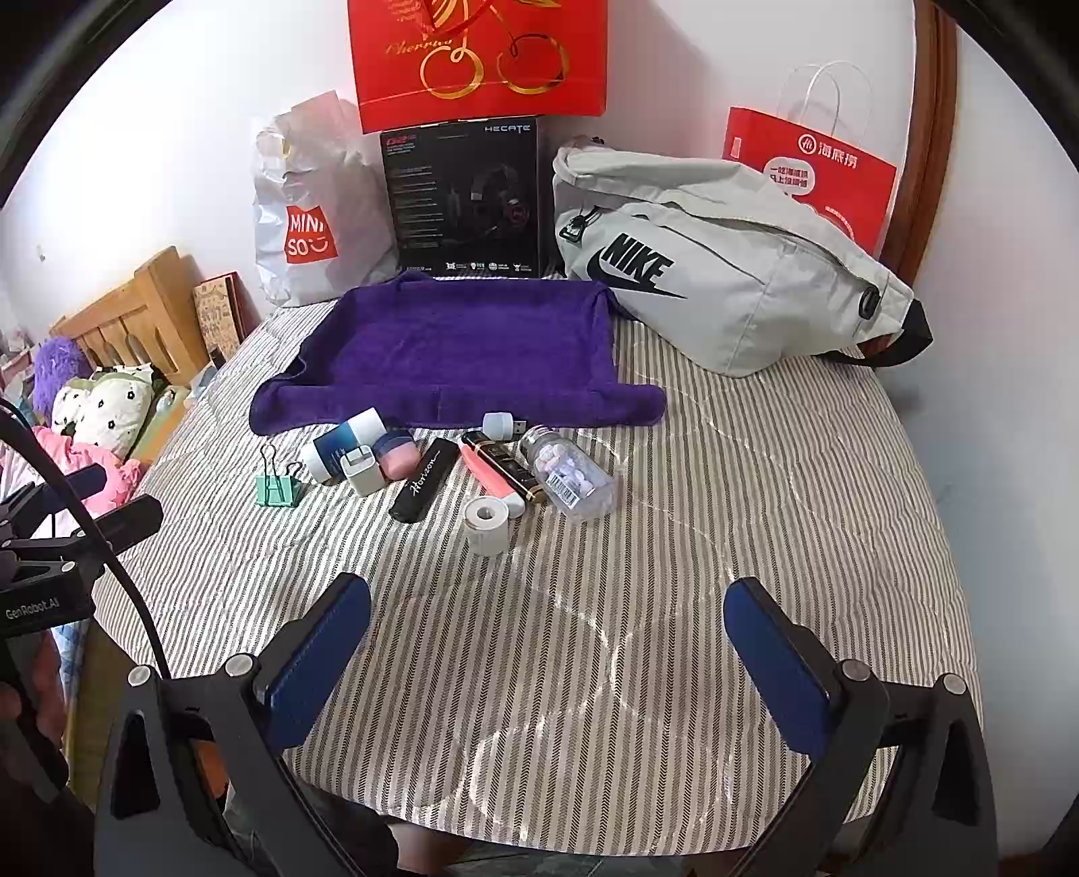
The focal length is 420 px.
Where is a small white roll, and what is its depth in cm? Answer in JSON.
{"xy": [485, 522], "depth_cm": 26.1}
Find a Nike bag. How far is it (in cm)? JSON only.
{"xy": [702, 247], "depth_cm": 34.4}
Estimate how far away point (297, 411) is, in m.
0.360
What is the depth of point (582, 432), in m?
0.352
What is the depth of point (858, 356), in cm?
44.3
